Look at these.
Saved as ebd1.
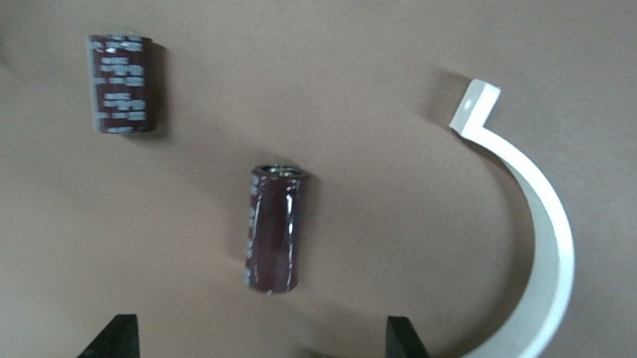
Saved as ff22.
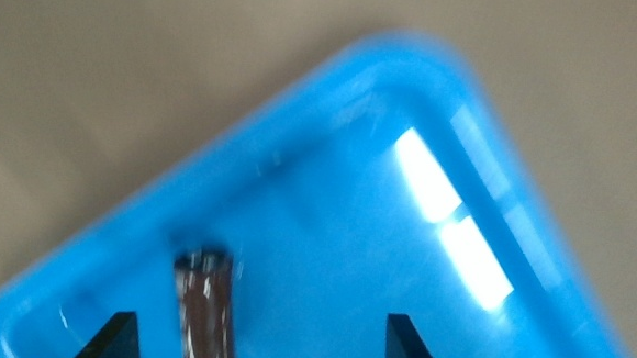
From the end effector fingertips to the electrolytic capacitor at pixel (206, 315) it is 5 centimetres.
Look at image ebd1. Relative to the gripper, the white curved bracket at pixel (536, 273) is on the right.
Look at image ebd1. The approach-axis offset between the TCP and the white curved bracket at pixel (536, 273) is 6 centimetres.
